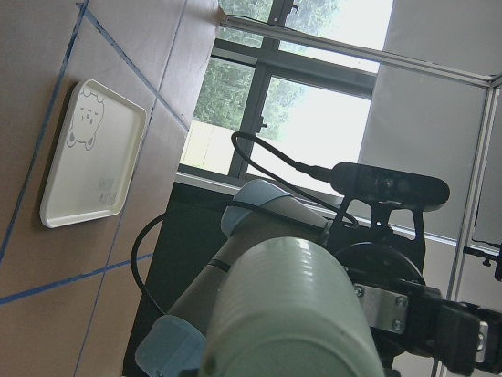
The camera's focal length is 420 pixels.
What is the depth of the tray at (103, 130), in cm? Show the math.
Real size ≈ 22.2 cm
Edges: (77, 221), (113, 91)
Apparent size = √((113 - 77)² + (221 - 91)²) = 135 px
Depth = focal length · real size / apparent size = 420 · 22.2 / 135 = 69.1 cm
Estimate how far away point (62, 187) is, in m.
0.627
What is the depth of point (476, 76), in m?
1.338
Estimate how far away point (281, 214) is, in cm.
43.5
